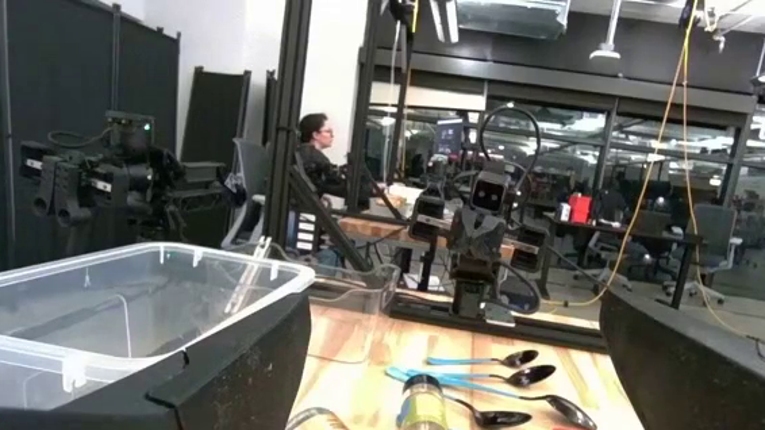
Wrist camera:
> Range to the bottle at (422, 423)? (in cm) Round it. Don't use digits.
forty centimetres
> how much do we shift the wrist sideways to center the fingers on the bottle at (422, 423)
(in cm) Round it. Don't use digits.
left: one centimetre
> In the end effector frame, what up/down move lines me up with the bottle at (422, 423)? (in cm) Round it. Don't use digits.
down: twenty-four centimetres
